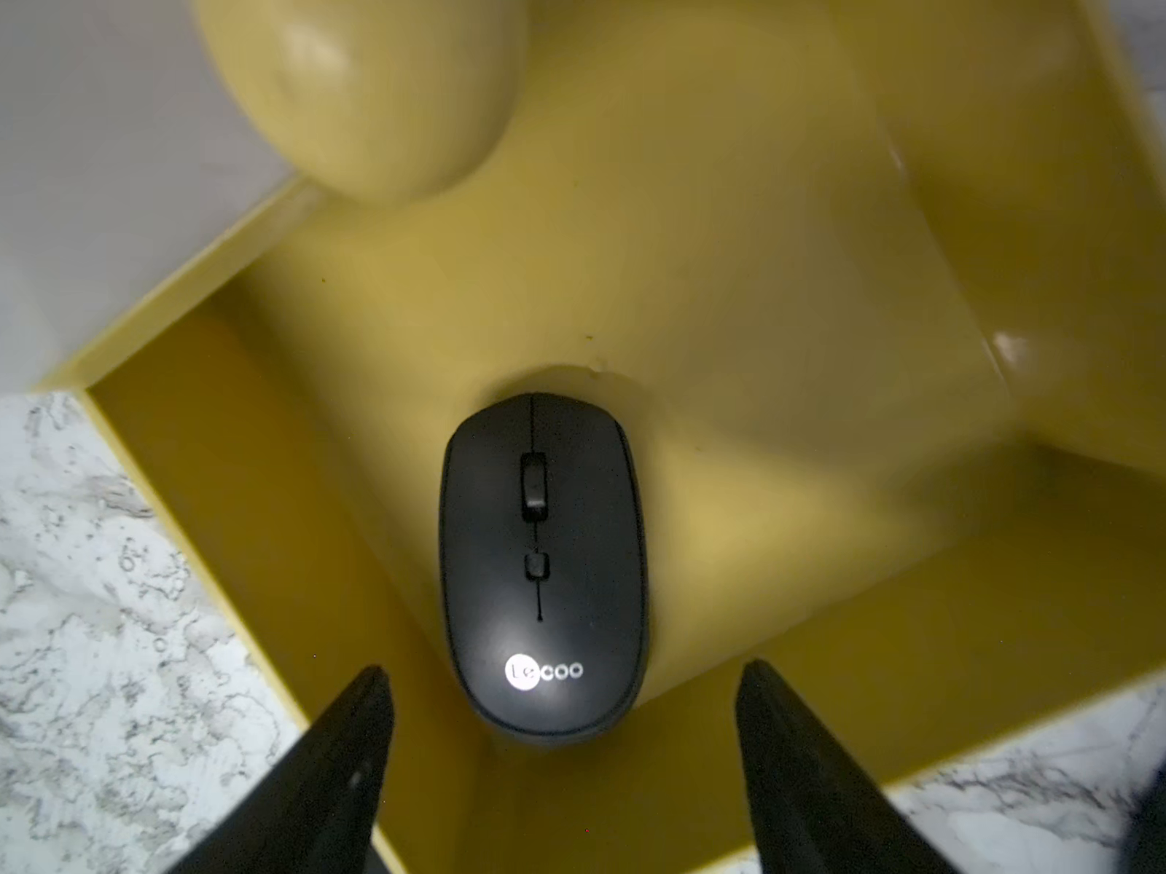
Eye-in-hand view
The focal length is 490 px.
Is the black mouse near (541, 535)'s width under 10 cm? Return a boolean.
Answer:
true
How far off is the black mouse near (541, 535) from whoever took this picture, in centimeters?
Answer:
13.1 cm
